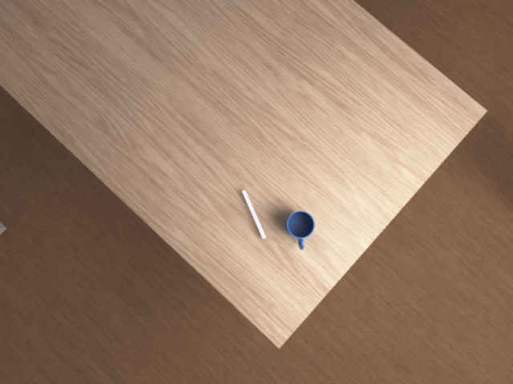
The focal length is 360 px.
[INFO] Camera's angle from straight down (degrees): 6
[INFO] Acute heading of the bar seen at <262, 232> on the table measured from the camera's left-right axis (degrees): 66
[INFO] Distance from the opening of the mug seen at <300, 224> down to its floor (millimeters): 76
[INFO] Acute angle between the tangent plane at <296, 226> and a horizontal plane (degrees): 0
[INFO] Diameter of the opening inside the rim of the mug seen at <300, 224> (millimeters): 66
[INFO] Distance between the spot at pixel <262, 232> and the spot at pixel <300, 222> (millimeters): 110
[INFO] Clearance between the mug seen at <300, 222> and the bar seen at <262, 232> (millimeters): 59
